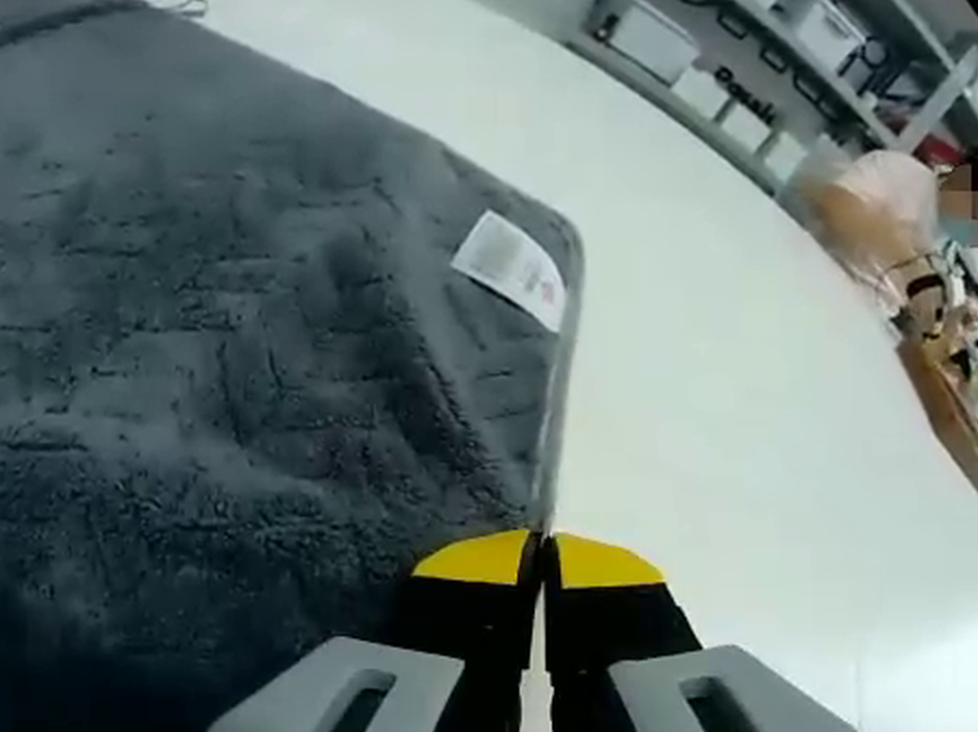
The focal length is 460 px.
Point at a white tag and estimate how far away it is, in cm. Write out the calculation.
Pixel: (496, 255)
Endpoints: (469, 237), (564, 297)
Size in pixels = sqrt((564 - 469)**2 + (297 - 237)**2) = 112 px
Physical size ~ 4.8 cm
Distance = focal length * physical size / size in pixels = 460 * 4.8 / 112 = 19.7 cm
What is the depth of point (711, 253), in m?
0.36
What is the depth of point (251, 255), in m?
0.13
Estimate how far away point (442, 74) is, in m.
0.33
